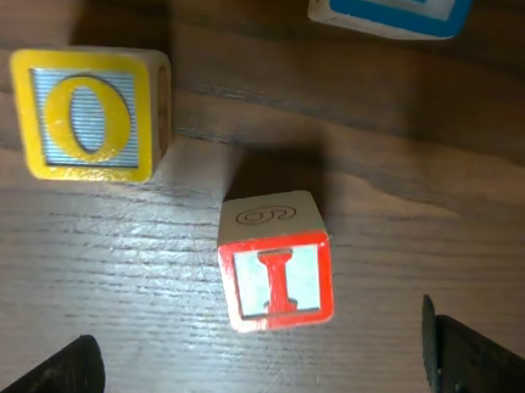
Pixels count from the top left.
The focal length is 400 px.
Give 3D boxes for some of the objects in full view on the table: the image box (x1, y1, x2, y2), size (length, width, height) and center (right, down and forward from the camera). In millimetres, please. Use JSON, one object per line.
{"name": "wooden block", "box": [11, 47, 171, 183], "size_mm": [31, 30, 31], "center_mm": [-40, -23, 103]}
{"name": "wooden block", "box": [218, 191, 334, 332], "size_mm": [31, 30, 31], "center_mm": [3, 18, 122]}

